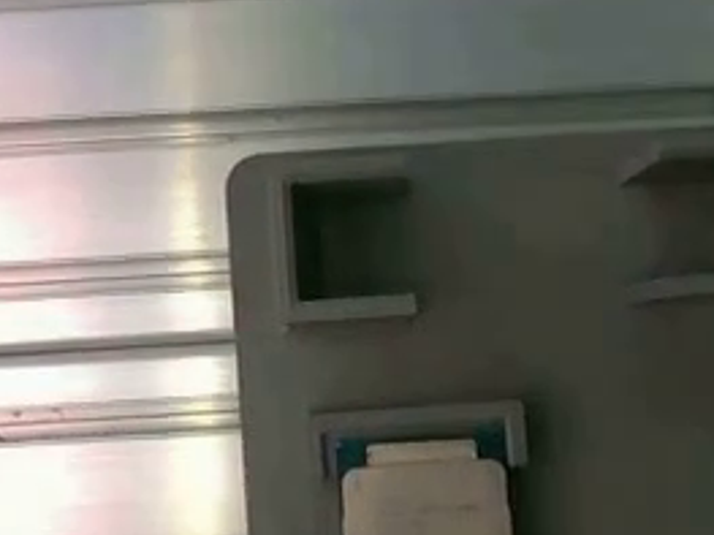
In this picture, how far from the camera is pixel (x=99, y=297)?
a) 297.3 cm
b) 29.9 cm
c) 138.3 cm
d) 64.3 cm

b

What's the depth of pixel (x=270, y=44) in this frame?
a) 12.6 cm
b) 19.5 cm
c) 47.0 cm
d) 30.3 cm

d

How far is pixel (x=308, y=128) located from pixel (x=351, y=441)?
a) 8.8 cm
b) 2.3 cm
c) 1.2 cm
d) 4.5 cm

a

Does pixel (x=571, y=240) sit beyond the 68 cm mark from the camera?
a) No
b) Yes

a

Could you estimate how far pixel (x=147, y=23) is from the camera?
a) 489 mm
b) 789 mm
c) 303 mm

c

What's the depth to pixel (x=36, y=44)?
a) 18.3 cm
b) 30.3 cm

b

